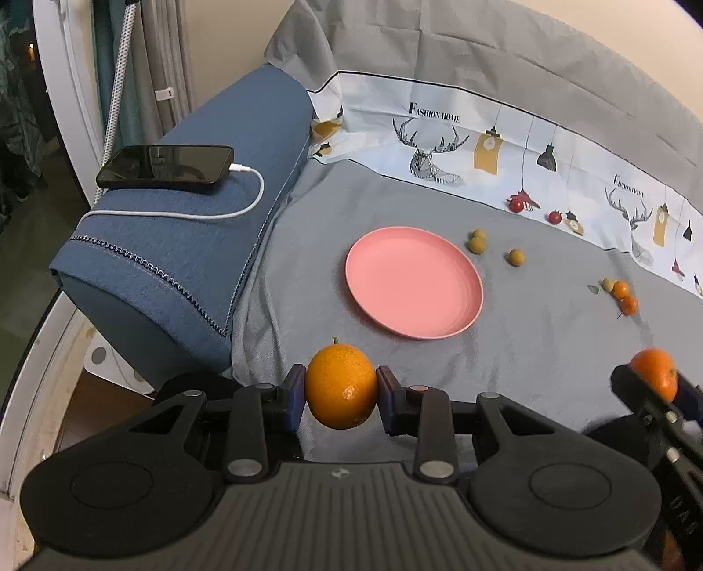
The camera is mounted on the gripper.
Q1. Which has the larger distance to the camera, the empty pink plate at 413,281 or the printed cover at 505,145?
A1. The printed cover, by depth.

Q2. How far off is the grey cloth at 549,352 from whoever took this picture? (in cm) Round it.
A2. Looks like 41 centimetres.

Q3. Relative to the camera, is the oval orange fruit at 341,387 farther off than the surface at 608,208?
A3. No

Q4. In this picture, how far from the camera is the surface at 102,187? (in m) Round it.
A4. Somewhere near 0.29 metres.

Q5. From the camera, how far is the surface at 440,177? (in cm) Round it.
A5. Maybe 65 centimetres.

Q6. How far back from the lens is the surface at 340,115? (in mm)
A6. Estimated at 626 millimetres.

